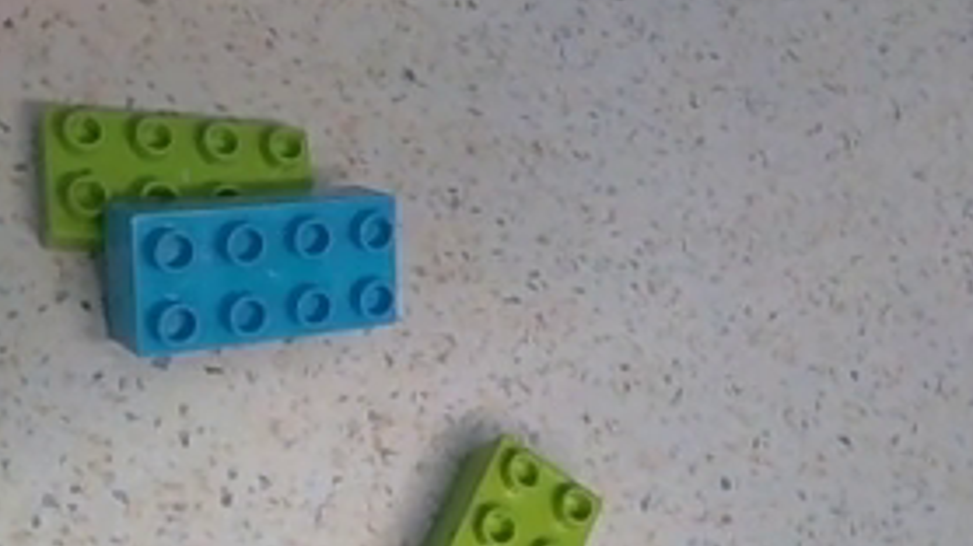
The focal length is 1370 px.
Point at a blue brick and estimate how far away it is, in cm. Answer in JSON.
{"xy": [253, 271], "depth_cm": 30.4}
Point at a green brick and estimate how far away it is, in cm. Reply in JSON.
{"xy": [176, 162], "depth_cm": 32.0}
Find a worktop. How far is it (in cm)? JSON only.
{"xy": [866, 169], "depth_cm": 46.3}
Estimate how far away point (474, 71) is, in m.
0.39
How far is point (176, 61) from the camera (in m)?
0.34
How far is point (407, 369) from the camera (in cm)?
34.5
